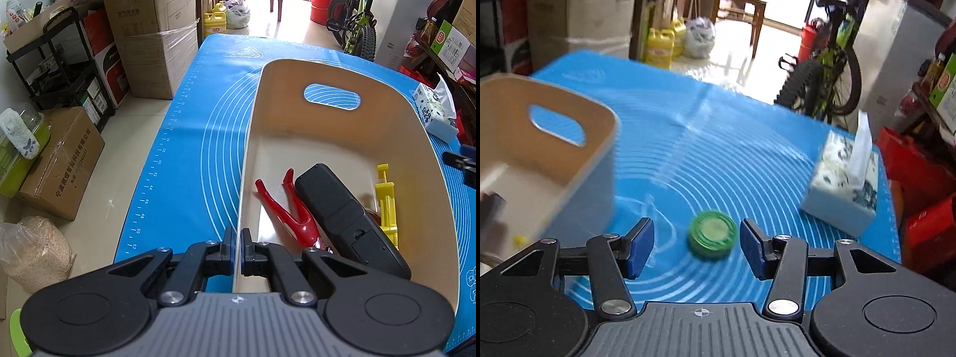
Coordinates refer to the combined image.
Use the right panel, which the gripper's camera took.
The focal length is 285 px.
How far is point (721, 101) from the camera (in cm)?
49.1
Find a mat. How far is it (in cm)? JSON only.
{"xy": [741, 136], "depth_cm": 42.8}
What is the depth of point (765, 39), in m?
2.36
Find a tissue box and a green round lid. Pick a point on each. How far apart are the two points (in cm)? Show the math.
Tissue box: pixel (843, 188), depth ~ 29.9 cm
Green round lid: pixel (712, 233), depth ~ 27.3 cm
Offset across the image ~ 15.8 cm
Depth offset = 29.9 - 27.3 = 2.6 cm
Total distance = sqrt(offset across the image**2 + depth offset**2) = sqrt(15.8**2 + 2.6**2) = 16.0 cm
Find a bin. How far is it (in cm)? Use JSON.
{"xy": [513, 136], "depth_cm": 28.9}
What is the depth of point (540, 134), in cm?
27.9
